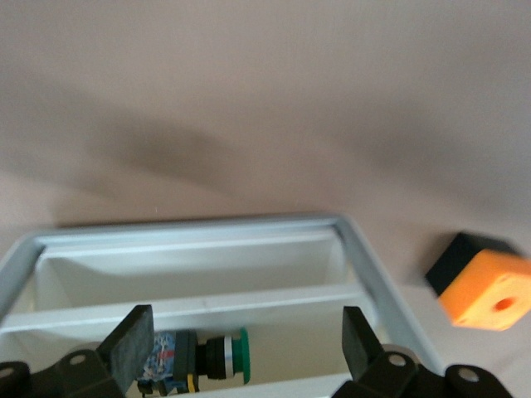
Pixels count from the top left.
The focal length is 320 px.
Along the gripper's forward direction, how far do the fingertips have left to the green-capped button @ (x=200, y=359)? Around 6 cm forward.
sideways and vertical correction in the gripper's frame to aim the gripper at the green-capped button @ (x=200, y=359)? The sideways and vertical offset from the gripper's axis to the green-capped button @ (x=200, y=359) is 4 cm to the left and 5 cm down.
